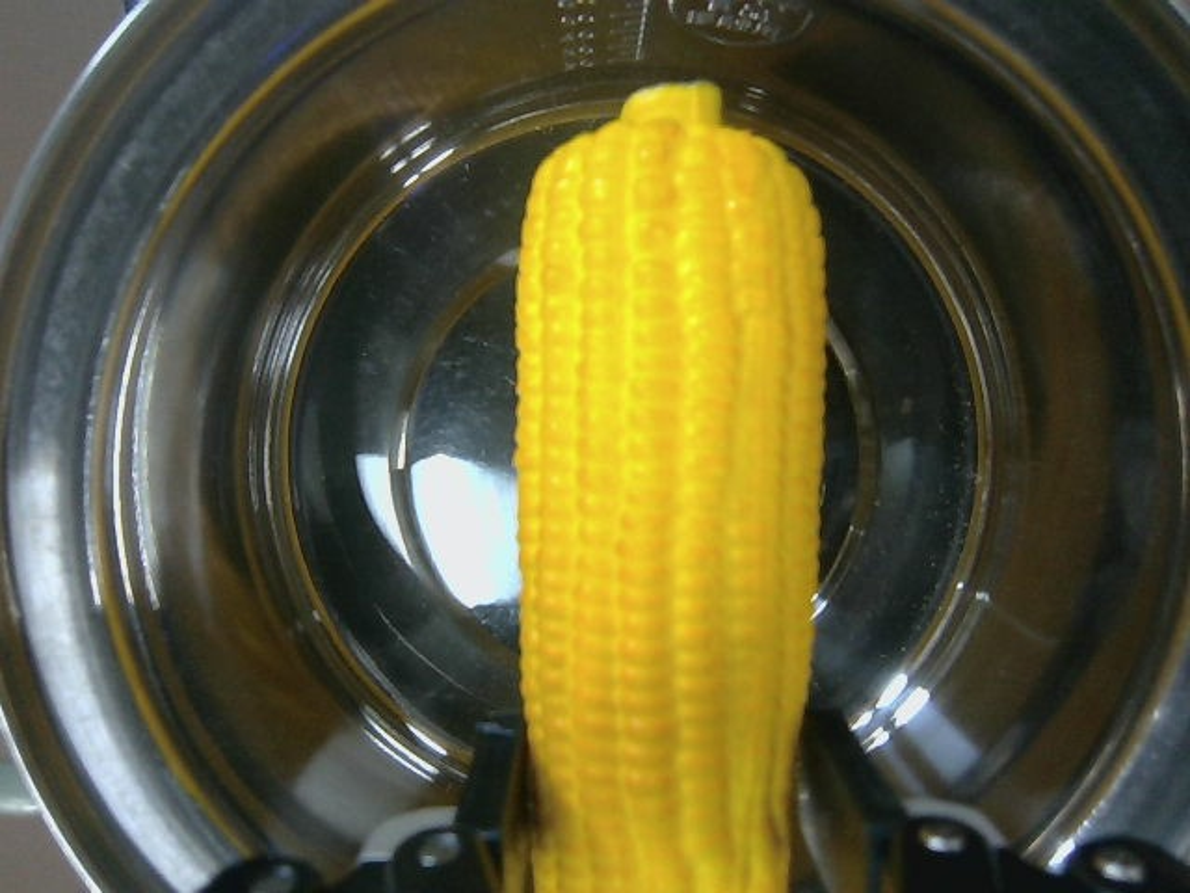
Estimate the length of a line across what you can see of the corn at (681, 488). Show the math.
Real size ≈ 4.9 cm
Edge pixels: (519, 487), (816, 490)
Apparent size = √((816 - 519)² + (490 - 487)²) = 297 px
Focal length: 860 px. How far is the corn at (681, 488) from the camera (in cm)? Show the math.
Distance = focal length · real size / apparent size = 860 · 4.9 / 297 = 14.2 cm
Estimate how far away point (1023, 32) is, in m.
0.150
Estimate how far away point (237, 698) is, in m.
0.186
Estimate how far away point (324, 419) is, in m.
0.224
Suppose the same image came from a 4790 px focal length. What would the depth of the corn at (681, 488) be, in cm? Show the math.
Distance = focal length · real size / apparent size = 4790 · 4.9 / 297 = 79.0 cm
